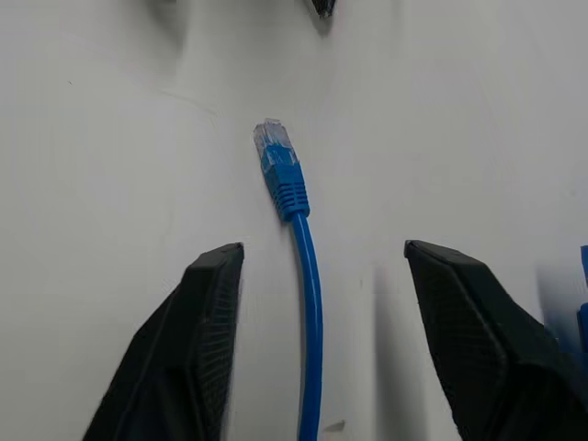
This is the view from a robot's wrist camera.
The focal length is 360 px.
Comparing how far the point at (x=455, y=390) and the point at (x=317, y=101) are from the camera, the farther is the point at (x=317, y=101).
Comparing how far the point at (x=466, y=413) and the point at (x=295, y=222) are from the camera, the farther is the point at (x=295, y=222).
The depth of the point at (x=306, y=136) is 136 mm.
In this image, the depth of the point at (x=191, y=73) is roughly 133 mm.
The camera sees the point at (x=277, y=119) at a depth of 136 mm.
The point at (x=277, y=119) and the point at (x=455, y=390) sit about 103 mm from each other.
